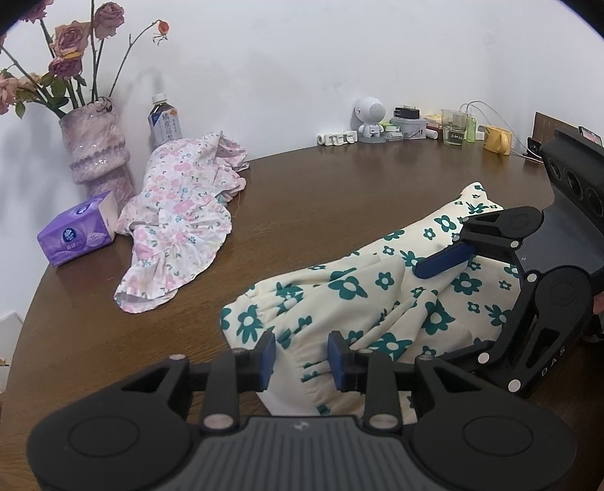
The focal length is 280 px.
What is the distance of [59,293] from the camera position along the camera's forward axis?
0.286 meters

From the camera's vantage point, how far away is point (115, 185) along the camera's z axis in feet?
1.457

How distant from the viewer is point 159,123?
44.8 centimetres

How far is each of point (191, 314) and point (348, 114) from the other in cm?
70.3

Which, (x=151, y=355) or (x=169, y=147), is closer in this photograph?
(x=151, y=355)

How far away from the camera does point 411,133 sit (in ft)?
2.390

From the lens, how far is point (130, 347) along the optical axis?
21.3cm

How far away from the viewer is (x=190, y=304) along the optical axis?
25.2 centimetres

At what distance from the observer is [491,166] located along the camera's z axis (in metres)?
0.539

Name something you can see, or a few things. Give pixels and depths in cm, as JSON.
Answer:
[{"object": "purple tissue pack", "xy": [75, 234], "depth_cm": 33.0}, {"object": "brown table", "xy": [339, 181], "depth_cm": 46.6}, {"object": "drink bottle", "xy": [164, 121], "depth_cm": 45.0}]

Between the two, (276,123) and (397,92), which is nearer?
(276,123)

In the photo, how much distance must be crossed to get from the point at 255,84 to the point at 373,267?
1.896ft

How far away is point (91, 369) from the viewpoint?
19.3 centimetres

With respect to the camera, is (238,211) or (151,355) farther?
(238,211)

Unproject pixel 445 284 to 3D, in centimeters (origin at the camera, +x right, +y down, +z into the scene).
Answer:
(12.5, 0.9, 22.5)

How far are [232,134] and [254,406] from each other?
0.614 metres

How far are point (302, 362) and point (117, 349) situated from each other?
179mm

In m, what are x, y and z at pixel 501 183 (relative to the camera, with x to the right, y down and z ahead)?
(0.405, -0.186, 0.450)
